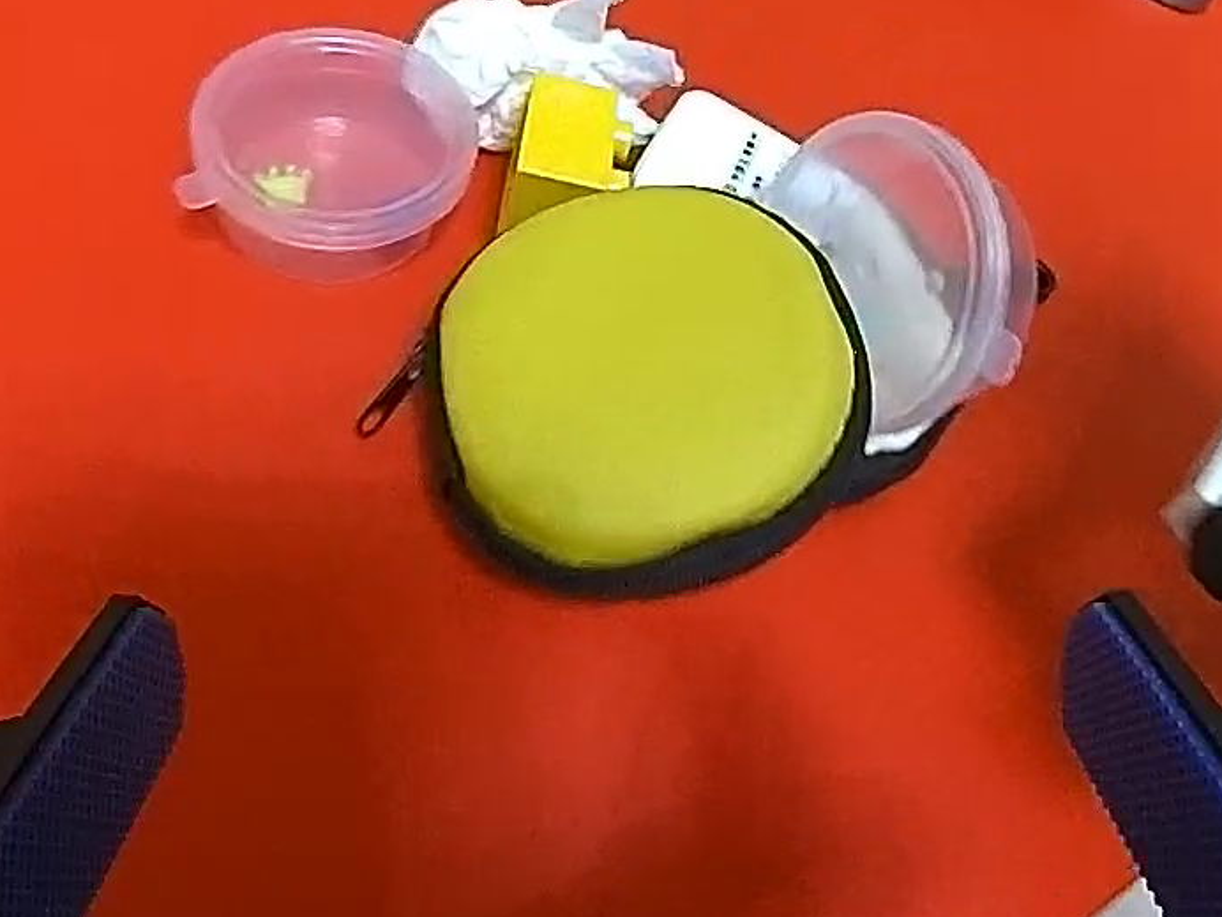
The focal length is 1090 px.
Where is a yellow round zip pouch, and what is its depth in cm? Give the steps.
Pixel: (645, 380)
Opposite edges: (435, 421), (865, 359)
Size in the image = √((865 − 435)² + (421 − 359)²) = 434 px
Real size ≈ 7.4 cm
Depth = focal length × real size ÷ size in the image = 1090 × 7.4 ÷ 434 = 18.6 cm
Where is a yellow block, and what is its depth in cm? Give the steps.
Pixel: (567, 149)
Opposite edges: (516, 150), (626, 173)
Size in the image = √((626 − 516)² + (173 − 150)²) = 112 px
Real size ≈ 2.3 cm
Depth = focal length × real size ÷ size in the image = 1090 × 2.3 ÷ 112 = 22.4 cm
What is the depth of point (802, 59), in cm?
31.1
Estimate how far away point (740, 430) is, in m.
0.176
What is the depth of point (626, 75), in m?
0.248
